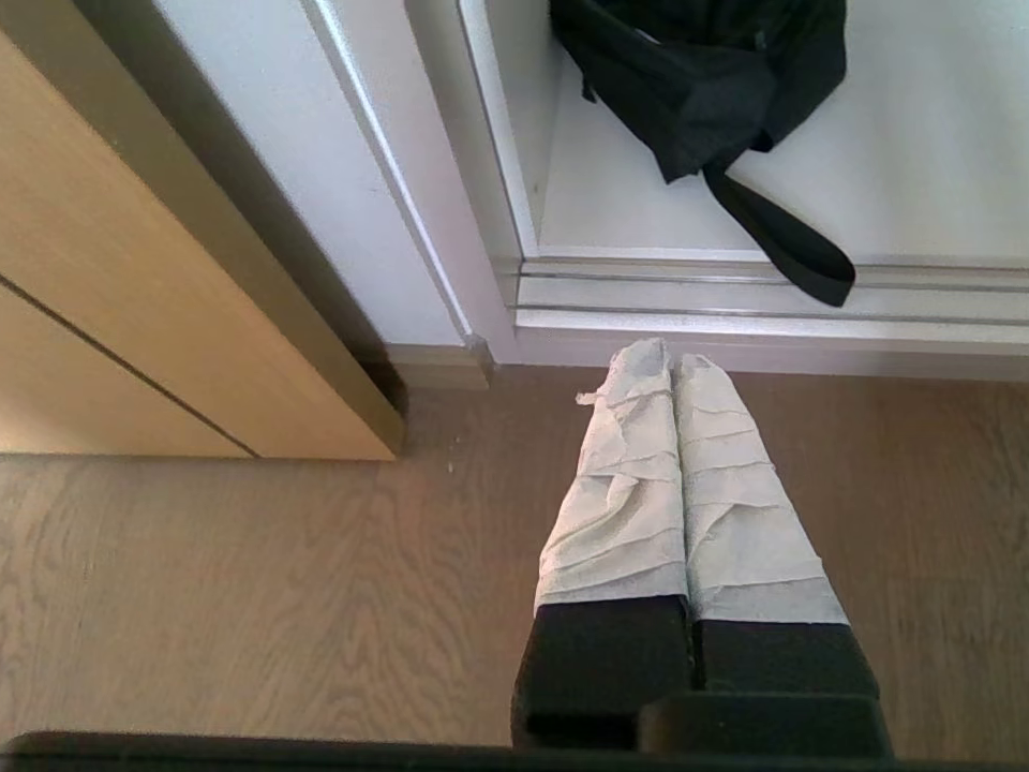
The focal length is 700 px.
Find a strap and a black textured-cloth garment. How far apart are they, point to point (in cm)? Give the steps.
Strap: pixel (804, 253), depth ~ 73.3 cm
Black textured-cloth garment: pixel (713, 71), depth ~ 71.6 cm
Difference across the image ~ 21.0 cm
Depth difference = 73.3 - 71.6 = 1.7 cm
Distance = sqrt(difference across the image**2 + depth difference**2) = sqrt(21.0**2 + 1.7**2) = 21.1 cm
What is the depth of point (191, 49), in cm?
42.4
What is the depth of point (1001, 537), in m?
0.699
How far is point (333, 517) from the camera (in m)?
0.727
